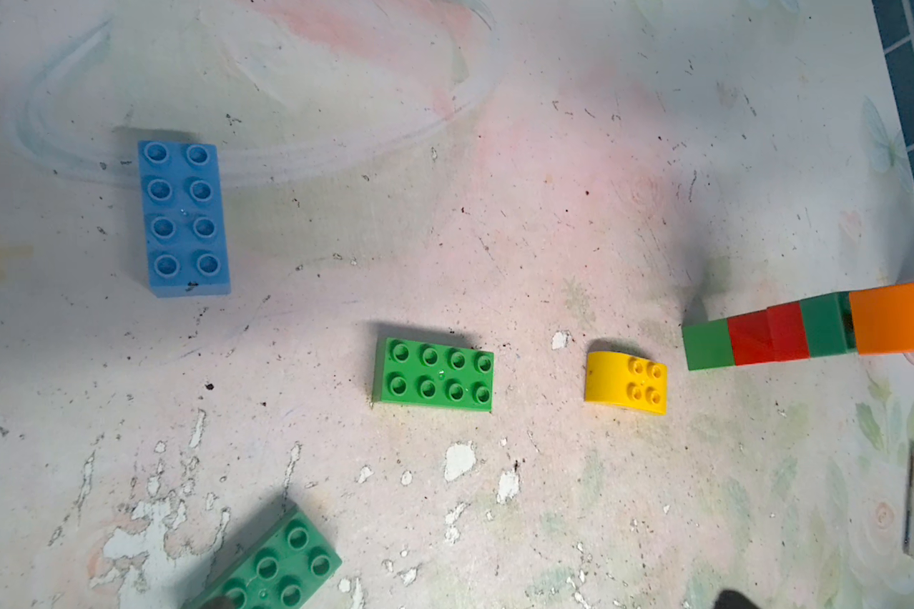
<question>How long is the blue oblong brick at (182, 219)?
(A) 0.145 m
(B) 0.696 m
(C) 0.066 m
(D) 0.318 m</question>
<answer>(C) 0.066 m</answer>
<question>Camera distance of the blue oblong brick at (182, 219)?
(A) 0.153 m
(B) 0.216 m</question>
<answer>(B) 0.216 m</answer>
